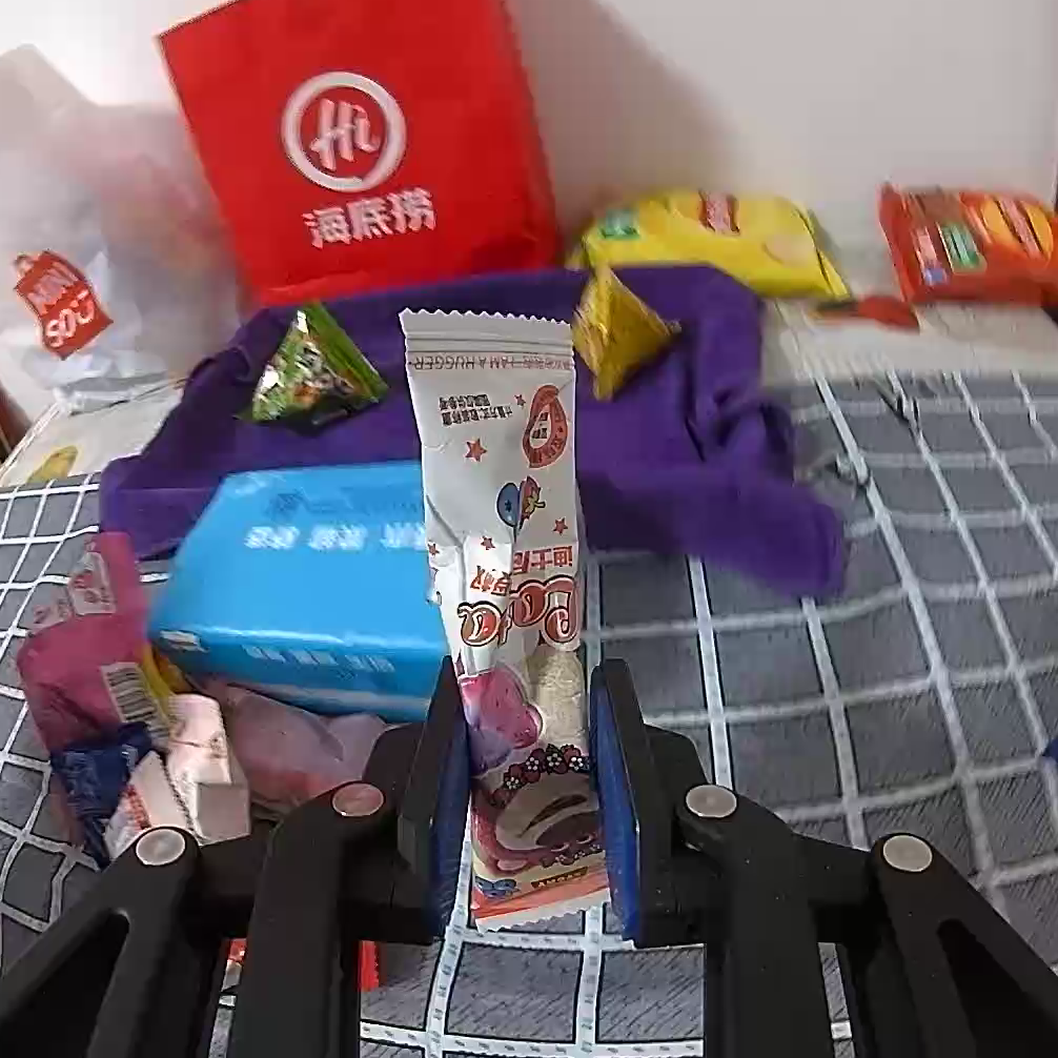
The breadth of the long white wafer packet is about 1 inch.
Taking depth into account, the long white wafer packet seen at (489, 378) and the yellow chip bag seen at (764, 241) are 15 inches apart.
